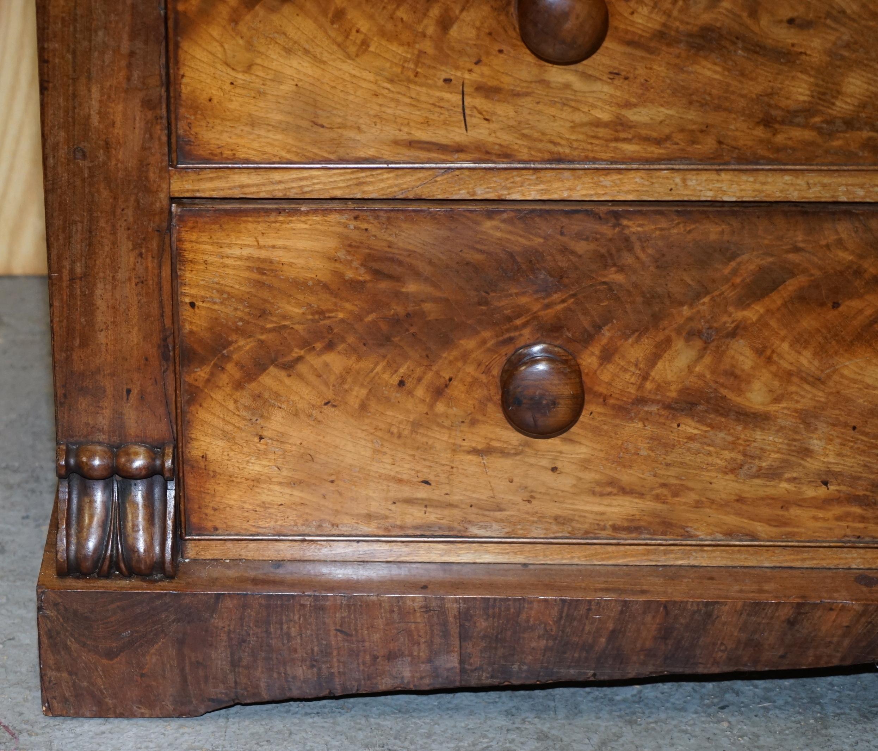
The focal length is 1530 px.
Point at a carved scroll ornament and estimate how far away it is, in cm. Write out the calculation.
Location: (116, 510)
Edge pixels: (105, 445), (127, 575)
Size in the image = √((127 - 105)² + (575 - 445)²) = 132 px
Real size ≈ 8.3 cm
Depth = focal length · real size / size in the image = 1530 · 8.3 / 132 = 96.2 cm
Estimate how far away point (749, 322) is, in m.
0.95
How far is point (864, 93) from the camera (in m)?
0.90
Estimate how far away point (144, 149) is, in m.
0.90
